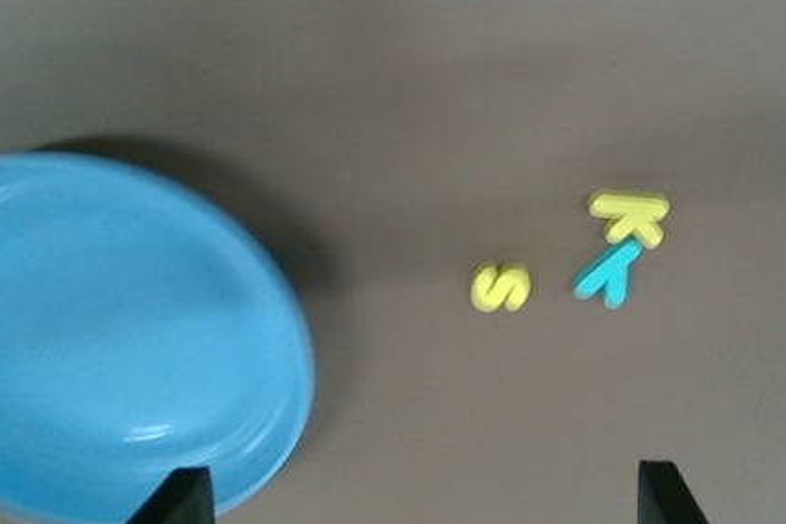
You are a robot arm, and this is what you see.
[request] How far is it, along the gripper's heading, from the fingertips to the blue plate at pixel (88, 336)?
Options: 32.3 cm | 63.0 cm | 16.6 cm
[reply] 16.6 cm
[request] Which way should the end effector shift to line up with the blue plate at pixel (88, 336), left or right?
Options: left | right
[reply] left
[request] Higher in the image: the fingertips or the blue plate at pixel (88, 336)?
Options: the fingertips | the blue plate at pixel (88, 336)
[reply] the blue plate at pixel (88, 336)
